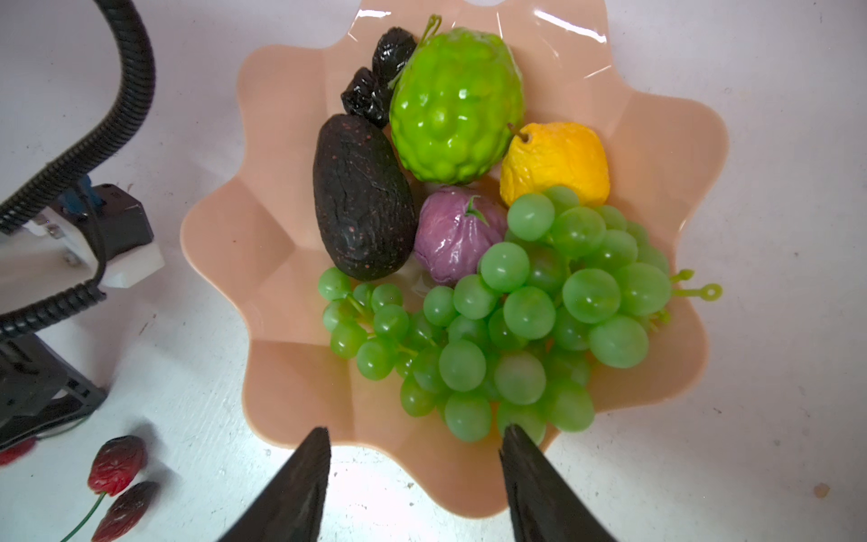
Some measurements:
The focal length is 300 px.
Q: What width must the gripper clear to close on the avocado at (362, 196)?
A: 0.051m
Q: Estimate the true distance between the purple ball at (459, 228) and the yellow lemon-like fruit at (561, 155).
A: 0.054m
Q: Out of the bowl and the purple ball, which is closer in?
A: the purple ball
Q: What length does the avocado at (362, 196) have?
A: 0.086m
